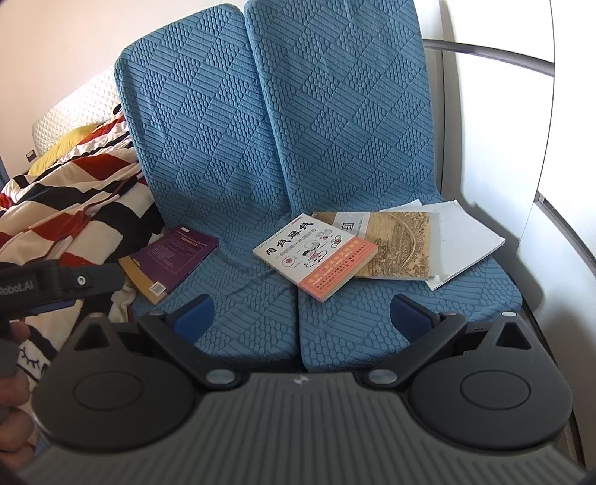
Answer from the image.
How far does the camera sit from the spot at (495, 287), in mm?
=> 380 millimeters
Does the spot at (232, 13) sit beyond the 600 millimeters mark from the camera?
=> no
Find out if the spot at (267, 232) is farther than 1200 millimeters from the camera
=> no
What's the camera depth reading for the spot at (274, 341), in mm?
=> 423 millimeters
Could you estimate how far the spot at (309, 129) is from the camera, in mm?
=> 526 millimeters
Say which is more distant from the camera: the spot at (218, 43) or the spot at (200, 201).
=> the spot at (200, 201)
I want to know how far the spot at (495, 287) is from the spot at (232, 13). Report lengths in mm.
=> 691 millimeters
